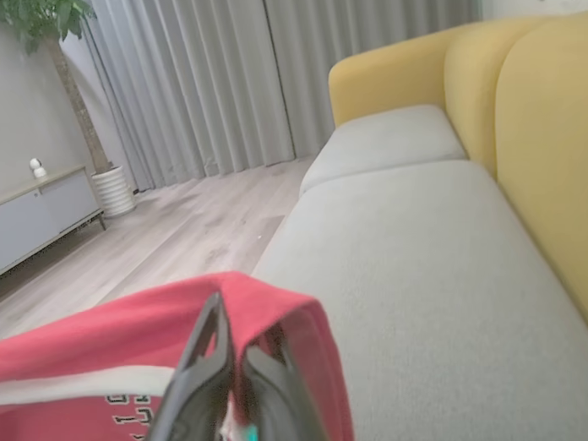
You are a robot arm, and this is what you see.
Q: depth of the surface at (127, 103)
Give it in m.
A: 3.864 meters
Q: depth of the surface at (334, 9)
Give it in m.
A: 3.321 meters
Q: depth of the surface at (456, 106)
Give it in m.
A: 1.867 meters
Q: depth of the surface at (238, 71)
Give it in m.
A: 3.586 meters
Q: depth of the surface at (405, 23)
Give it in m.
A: 3.287 meters
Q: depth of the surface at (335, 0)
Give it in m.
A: 3.302 meters
